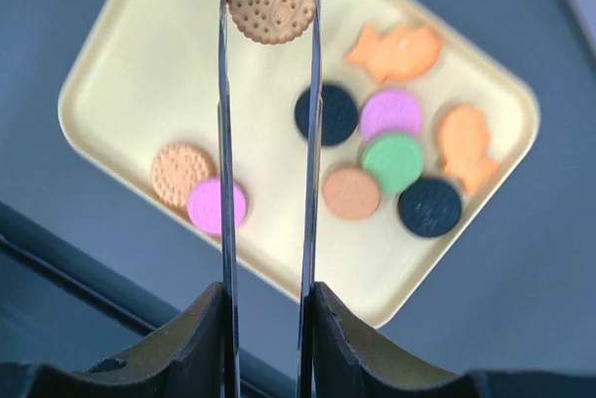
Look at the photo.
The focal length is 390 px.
Question: To put a marker next to the pink cookie near (392,110) on the side nearest the round orange cookie near (182,164), should it go on the right or left of the pink cookie near (392,110) in the photo?
Answer: left

Question: Drawing a vertical line through the round orange cookie near (182,164), how many of the pink cookie near (392,110) and the round orange cookie near (182,164) lie strictly to its right in the picture: none or one?
Answer: one

